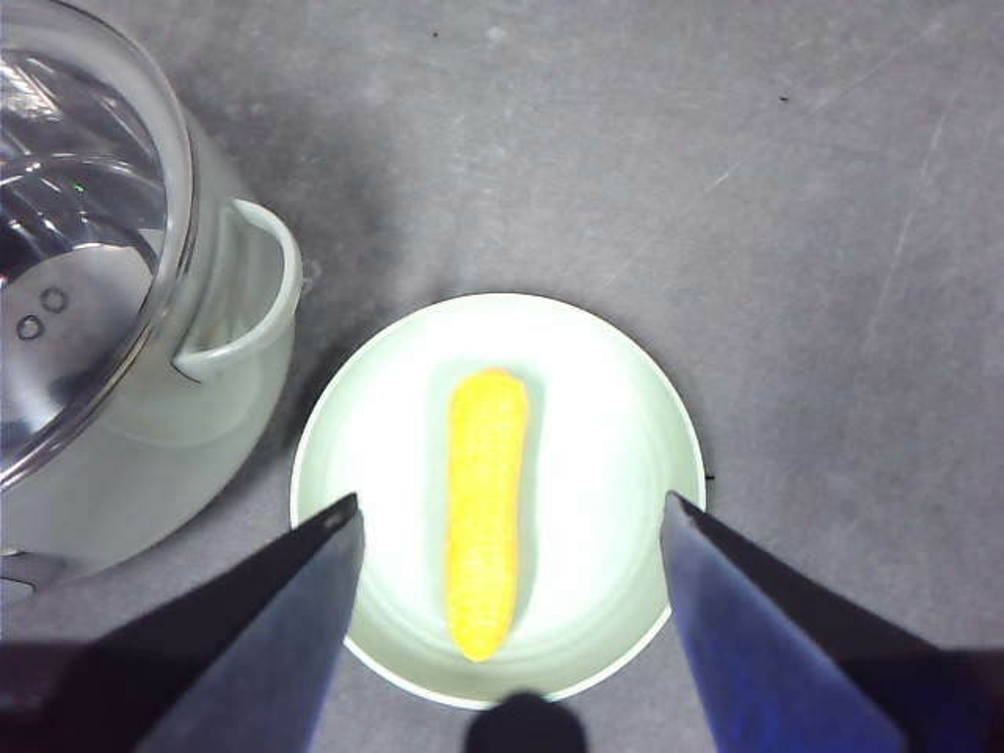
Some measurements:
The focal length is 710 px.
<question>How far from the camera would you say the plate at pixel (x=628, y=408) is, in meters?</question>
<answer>The plate at pixel (x=628, y=408) sits about 0.369 meters away.</answer>
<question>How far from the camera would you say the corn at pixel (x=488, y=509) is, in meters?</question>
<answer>The corn at pixel (x=488, y=509) sits about 0.324 meters away.</answer>
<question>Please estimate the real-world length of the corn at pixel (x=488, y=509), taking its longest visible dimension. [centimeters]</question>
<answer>Around 13.4 centimeters, longest side.</answer>
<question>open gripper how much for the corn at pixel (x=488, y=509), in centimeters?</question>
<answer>Maybe 3.5 centimeters.</answer>
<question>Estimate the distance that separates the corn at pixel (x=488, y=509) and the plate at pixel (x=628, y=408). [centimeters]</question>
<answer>Roughly 9.5 centimeters.</answer>
